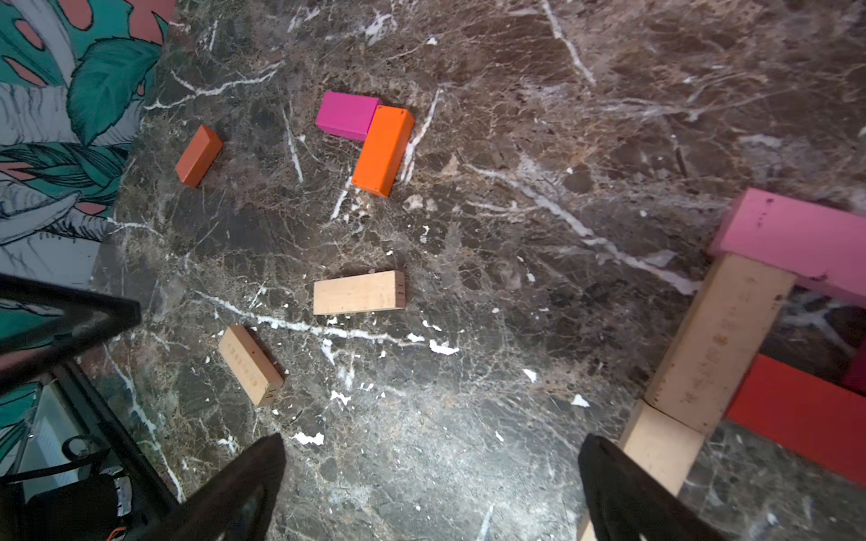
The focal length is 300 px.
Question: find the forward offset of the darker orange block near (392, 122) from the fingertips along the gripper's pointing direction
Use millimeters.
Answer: 190mm

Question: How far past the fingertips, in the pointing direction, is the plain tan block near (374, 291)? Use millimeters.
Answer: 128mm

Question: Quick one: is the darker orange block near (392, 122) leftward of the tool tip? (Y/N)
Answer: Y

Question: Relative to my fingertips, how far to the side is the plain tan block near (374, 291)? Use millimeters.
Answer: 40mm to the left

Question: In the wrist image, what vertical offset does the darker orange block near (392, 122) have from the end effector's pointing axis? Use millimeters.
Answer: 83mm up

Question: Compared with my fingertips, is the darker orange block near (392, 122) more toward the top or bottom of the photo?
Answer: top

